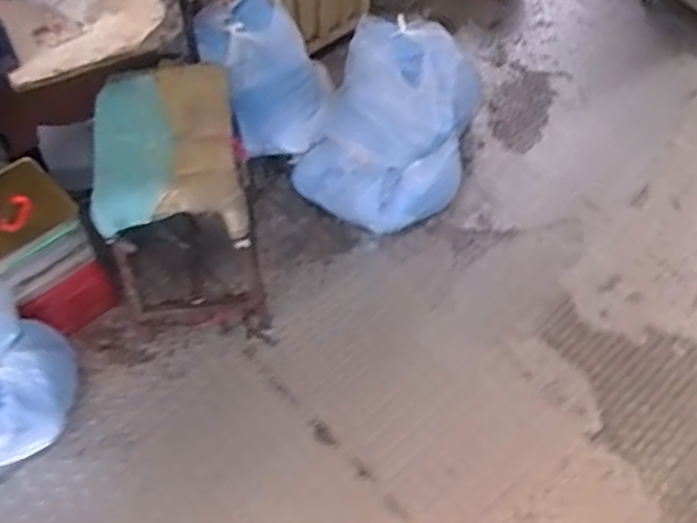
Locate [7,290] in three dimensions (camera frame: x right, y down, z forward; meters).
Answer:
(-0.742, 0.064, 1.567)

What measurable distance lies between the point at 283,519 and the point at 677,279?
123.8 centimetres

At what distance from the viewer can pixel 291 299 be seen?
6.262ft

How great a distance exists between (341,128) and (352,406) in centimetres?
72.0

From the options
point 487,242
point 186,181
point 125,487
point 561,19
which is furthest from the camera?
point 561,19

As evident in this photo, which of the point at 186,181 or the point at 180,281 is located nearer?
the point at 186,181

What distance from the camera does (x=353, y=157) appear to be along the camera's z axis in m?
1.95

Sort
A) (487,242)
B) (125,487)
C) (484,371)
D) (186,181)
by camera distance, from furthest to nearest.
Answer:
(487,242) > (484,371) > (125,487) > (186,181)

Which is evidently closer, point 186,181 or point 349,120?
point 186,181

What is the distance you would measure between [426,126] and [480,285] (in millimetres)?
452

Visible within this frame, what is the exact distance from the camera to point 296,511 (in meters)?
1.58

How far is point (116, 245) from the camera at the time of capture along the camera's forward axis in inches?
56.89

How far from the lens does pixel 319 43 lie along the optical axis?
2.44 meters

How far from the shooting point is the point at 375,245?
2047 millimetres

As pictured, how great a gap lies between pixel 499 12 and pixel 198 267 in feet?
5.28

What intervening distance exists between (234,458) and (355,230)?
741mm

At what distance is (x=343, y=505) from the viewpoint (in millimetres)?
1574

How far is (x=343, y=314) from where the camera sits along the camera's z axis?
1907 millimetres

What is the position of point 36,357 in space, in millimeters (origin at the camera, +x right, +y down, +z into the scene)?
(-693, 214, 1597)

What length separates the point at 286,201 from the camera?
6.857 ft

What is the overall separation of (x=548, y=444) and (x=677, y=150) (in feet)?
3.73

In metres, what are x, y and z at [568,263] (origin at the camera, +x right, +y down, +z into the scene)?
(0.609, 0.006, 2.003)
